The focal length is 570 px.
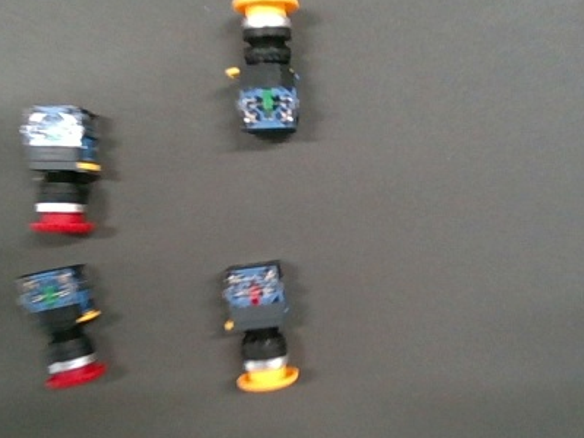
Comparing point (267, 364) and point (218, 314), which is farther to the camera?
point (218, 314)

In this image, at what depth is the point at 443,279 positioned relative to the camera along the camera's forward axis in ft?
1.21

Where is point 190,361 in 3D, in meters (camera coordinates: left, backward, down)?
(0.069, -0.377, 0.097)

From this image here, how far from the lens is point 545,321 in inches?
14.46

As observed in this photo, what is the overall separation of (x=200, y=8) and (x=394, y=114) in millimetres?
139

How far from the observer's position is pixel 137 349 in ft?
1.24

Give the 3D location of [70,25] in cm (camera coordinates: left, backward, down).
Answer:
(14.2, -36.6, -12.4)

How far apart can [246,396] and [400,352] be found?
109mm

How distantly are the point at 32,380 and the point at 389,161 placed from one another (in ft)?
0.94

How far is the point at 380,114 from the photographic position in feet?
1.19

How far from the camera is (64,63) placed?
0.37m

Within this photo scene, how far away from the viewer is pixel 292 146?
367 millimetres

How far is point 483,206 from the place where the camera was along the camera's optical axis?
0.36m

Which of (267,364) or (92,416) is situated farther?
(92,416)

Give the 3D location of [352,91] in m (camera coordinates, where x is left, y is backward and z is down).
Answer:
(-0.038, -0.364, -0.079)

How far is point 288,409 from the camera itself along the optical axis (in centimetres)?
37.7

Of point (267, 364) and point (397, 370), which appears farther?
point (397, 370)

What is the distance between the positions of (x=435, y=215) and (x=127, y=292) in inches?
8.24

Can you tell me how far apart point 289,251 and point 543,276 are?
0.16 m

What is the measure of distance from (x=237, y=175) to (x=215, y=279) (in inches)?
2.75

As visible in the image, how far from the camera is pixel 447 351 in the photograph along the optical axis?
371 mm
